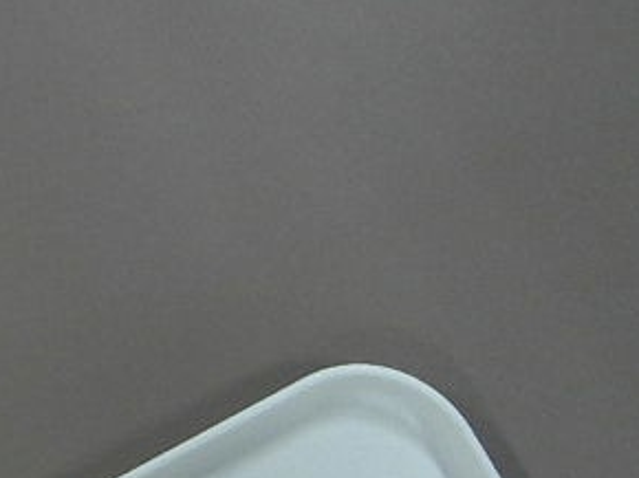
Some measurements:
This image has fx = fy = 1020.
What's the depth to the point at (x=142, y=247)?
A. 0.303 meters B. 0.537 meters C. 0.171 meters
A
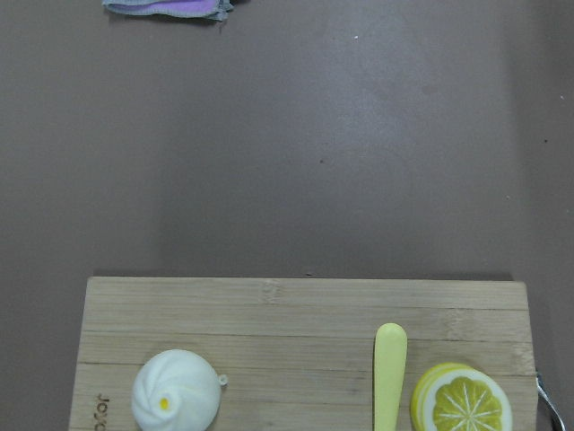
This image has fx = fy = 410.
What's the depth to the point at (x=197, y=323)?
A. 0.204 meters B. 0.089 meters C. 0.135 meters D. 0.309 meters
D
